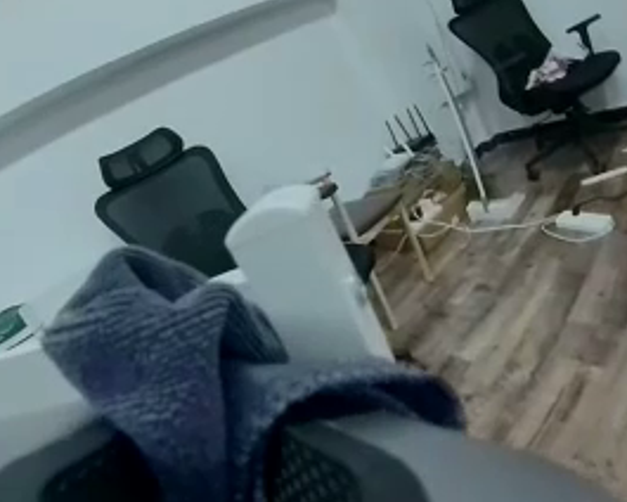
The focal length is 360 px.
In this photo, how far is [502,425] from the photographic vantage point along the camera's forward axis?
2.861 ft

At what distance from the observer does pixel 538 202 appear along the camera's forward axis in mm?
1647

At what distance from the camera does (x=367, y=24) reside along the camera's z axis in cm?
198.8

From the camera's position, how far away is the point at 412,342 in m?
1.294

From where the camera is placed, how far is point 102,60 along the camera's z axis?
1.153m

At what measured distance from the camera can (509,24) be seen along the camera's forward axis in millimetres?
1762

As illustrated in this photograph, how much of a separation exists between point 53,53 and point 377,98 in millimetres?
1757

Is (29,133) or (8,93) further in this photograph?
(29,133)

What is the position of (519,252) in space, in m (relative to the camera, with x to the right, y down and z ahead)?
(0.835, 0.017, 1.433)

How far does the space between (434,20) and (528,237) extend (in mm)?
1656

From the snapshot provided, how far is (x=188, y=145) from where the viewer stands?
1.510 metres

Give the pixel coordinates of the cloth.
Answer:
(176, 351)

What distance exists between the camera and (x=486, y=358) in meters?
1.083

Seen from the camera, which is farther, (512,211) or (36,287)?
(512,211)

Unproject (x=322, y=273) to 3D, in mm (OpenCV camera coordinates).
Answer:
(3, 6, 98)

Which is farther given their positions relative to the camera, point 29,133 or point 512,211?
point 512,211

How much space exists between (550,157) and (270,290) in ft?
7.639

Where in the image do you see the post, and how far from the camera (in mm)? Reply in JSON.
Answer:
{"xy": [306, 271], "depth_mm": 98}

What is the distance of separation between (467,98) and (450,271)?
1419 millimetres
